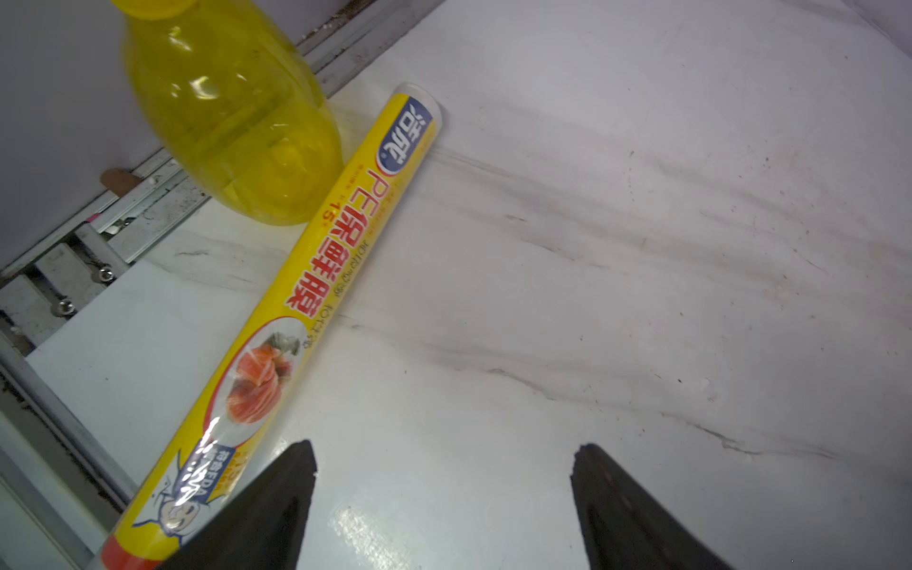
to avoid bumping into the loose plastic wrap roll @ <305, 291>, should the gripper go left or right?
right

Is the yellow spray bottle @ <231, 114> more than 40 cm from the gripper's fingertips in a straight line?
no

Against the loose plastic wrap roll @ <305, 291>, is the yellow spray bottle @ <231, 114> down or up in the picture?
up

